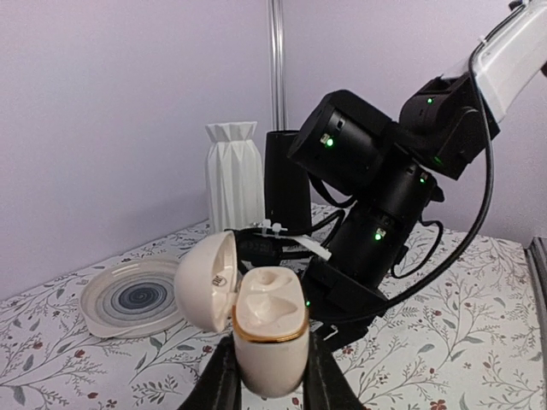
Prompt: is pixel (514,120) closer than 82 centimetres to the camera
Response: yep

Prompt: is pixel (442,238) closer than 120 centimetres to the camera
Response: yep

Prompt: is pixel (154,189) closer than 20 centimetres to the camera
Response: nope

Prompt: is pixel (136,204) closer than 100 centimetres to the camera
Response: yep

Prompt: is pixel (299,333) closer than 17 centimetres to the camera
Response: yep

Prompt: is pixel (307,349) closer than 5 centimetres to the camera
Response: nope

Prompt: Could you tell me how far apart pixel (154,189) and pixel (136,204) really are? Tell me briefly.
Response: Around 5 centimetres.

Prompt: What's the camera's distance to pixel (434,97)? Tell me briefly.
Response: Maybe 21 centimetres.

